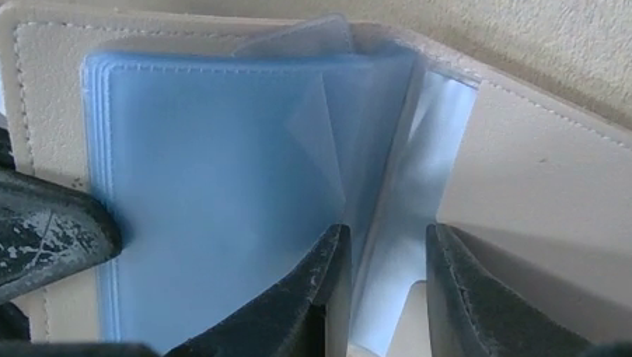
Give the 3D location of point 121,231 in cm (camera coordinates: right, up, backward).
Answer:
(-4.3, -1.2, -14.3)

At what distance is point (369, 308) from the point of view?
0.590ft

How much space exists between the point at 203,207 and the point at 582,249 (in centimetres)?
8.6

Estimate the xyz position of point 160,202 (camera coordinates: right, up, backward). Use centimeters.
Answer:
(-3.4, -0.5, -14.1)

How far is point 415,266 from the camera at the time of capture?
0.539ft

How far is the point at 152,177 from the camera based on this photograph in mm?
138

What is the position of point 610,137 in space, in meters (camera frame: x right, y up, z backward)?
(0.060, 0.008, -0.118)

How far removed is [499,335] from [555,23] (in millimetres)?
74

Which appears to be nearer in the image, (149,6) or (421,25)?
(421,25)

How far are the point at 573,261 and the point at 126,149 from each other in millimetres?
101

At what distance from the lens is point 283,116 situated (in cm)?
13.8

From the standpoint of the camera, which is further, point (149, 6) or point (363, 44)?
point (149, 6)

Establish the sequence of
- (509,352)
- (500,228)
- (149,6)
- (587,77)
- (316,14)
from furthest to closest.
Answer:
(149,6)
(316,14)
(500,228)
(587,77)
(509,352)

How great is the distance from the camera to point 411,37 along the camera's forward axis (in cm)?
14.8

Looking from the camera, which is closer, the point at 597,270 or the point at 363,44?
the point at 597,270

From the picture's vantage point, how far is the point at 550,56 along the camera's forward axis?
4.89 inches

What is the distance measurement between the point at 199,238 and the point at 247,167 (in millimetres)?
21

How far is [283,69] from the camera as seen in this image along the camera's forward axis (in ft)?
0.439

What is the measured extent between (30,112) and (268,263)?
6.1cm

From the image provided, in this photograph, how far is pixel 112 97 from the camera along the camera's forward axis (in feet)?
0.428

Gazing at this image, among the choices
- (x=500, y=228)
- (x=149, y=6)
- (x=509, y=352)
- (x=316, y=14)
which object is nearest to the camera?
(x=509, y=352)

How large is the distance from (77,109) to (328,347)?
7.4cm

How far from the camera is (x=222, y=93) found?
13.3 cm
